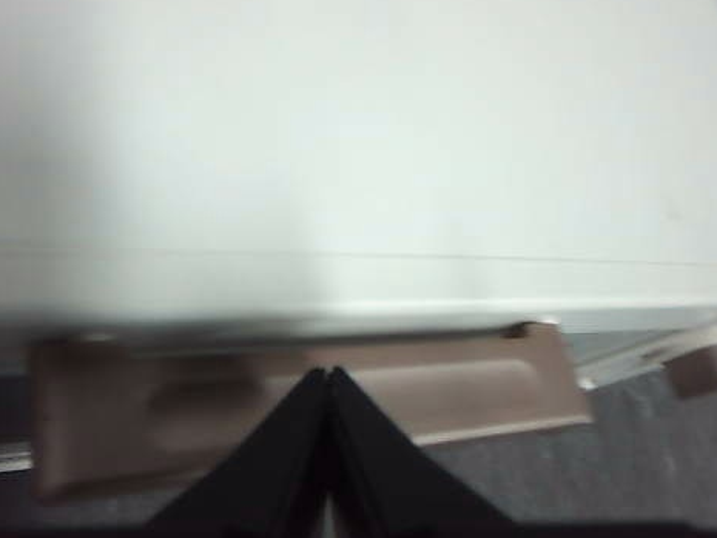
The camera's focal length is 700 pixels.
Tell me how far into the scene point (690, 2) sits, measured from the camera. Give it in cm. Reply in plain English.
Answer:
Estimated at 29.8 centimeters.
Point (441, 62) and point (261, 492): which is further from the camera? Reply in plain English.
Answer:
Point (441, 62) is deeper.
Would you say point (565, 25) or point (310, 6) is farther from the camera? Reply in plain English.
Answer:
My answer is point (565, 25).
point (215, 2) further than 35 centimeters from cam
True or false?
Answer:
false
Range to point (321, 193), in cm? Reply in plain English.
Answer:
16.3 centimeters, roughly.
